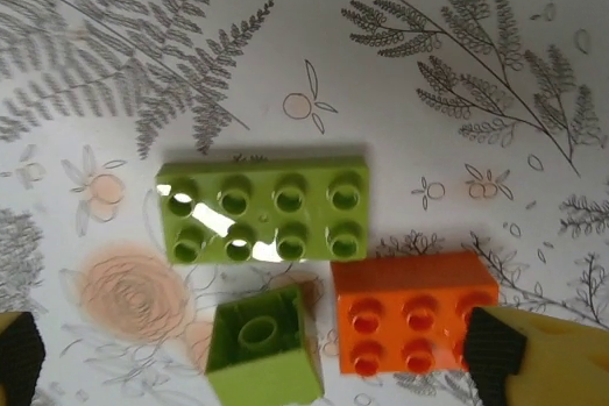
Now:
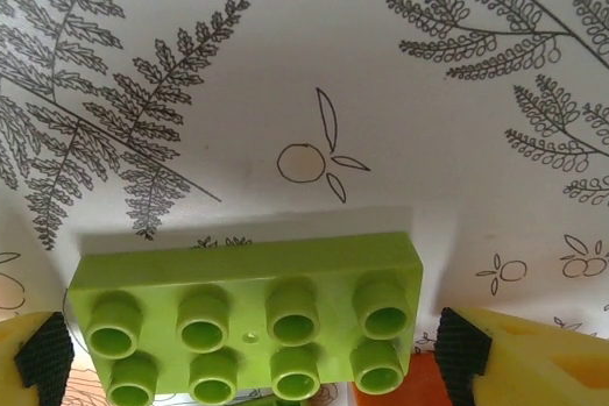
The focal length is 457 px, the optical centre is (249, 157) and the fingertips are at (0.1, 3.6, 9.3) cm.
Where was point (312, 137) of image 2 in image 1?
[303, 90]
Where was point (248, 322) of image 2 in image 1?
[262, 206]
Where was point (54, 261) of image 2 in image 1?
[144, 168]
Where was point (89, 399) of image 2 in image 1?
[150, 284]
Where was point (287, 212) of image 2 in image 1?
[288, 138]
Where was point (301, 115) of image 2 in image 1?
[296, 76]
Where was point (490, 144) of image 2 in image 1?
[408, 98]
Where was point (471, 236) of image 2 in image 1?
[404, 162]
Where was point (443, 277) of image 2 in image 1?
[389, 193]
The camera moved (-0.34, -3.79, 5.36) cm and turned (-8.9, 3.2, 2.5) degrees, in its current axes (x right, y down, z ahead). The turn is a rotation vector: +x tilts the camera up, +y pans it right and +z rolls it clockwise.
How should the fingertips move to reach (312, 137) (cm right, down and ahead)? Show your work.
Same point in image 1: (303, 90)
Lens distortion: small
With the camera's turn undone = (303, 90) rotated by (8.9, -3.2, -2.5) degrees = (274, 14)
Disparity in y = 14 − 137 = -123 px
Pixels from centre = 14 − 157 = -143 px
Depth = (focal length × move down − pixels from centre × move ahead) / disparity = (457 × (-3.79) − (-143) × 5.36) / (-123) = (-1732.03 − (-766.48)) / (-123) = -965.55 / (-123) = 7.8 cm
Right of the camera = (x − centre x) × depth / focal length = (312 − 249) × 7.8 / 457 = 1.1 cm
Down from the camera = (y − centre y) × depth / focal length = (137 − 157) × 7.8 / 457 = -0.3 cm
From the fingertips = (right, down, depth) − fingertips = (1.1, -0.3, 7.8) − (0.1, 3.6, 9.3) = (1.0, -3.9, -1.5) cm
Between the fingers? no
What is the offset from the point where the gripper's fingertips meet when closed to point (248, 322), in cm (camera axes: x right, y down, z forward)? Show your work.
Same point in image 1: (262, 206)
Lens distortion: small
With the camera's turn undone = (262, 206) rotated by (8.9, -3.2, -2.5) degrees = (237, 135)
Disparity in y = 135 − 322 = -187 px
Pixels from centre = 135 − 157 = -22 px
Depth = (focal length × move down − pixels from centre × move ahead) / disparity = (457 × (-3.79) − (-22) × 5.36) / (-187) = (-1732.03 − (-117.92)) / (-187) = -1614.11 / (-187) = 8.6 cm
Right of the camera = (x − centre x) × depth / focal length = (248 − 249) × 8.6 / 457 = 0.0 cm
Down from the camera = (y − centre y) × depth / focal length = (322 − 157) × 8.6 / 457 = 3.1 cm
From the fingertips = (right, down, depth) − fingertips = (0.0, 3.1, 8.6) − (0.1, 3.6, 9.3) = (-0.1, -0.5, -0.7) cm
Between the fingers? yes
